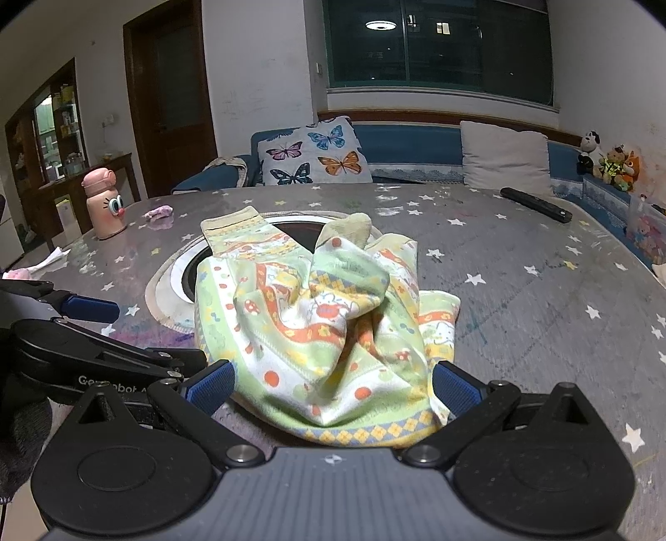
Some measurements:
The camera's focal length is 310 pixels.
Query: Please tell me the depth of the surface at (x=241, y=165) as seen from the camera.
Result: The camera is 68.8 in from the surface at (x=241, y=165).
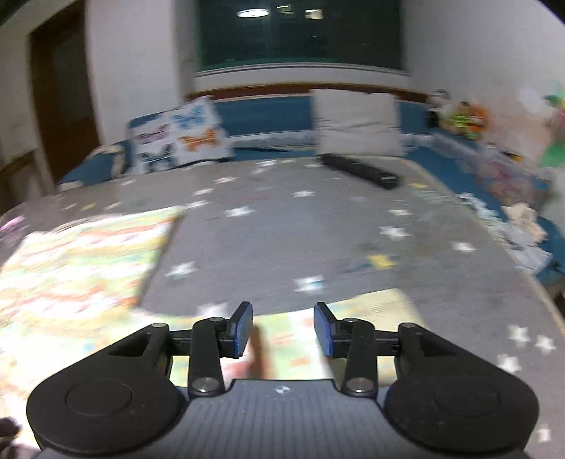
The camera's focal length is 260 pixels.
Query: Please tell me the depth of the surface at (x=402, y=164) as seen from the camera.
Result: The camera is 18.4 in from the surface at (x=402, y=164).
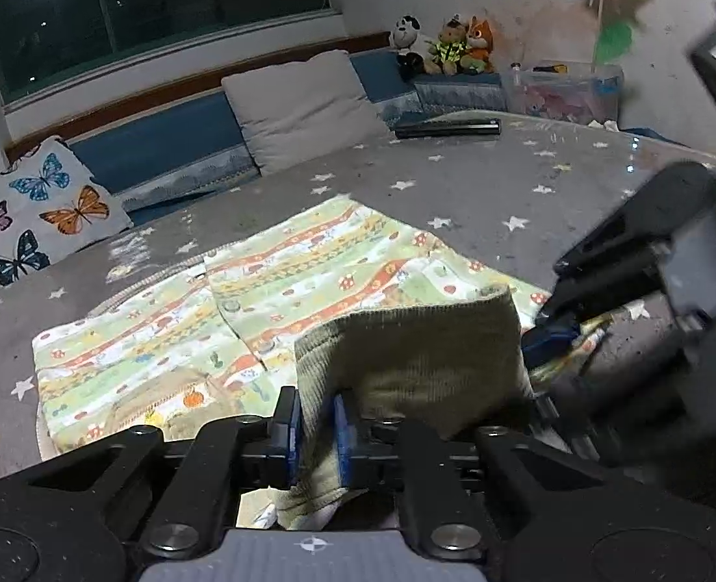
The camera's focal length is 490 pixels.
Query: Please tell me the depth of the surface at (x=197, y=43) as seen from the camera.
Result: The camera is 89.2 in from the surface at (x=197, y=43).
